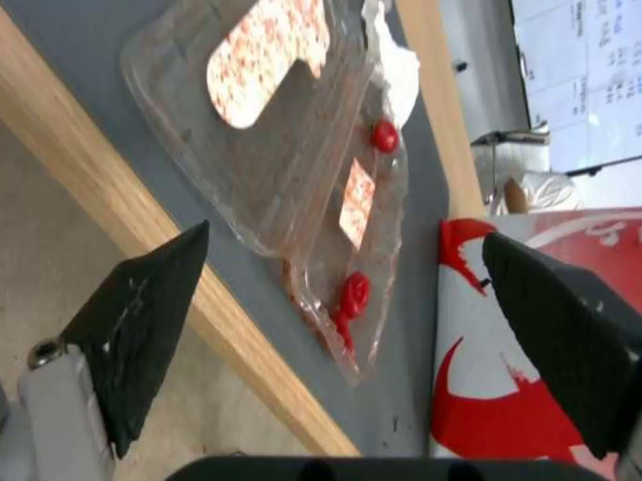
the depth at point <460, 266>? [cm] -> It's roughly 46.4 centimetres from the lens.
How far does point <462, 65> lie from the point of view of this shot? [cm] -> The camera is 290.9 centimetres from point <462, 65>.
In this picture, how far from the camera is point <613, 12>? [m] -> I'd estimate 2.251 metres.
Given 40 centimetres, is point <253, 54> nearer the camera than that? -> Yes.
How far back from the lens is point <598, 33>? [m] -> I'd say 2.344 metres.
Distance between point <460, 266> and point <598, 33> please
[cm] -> That's roughly 281.0 centimetres.
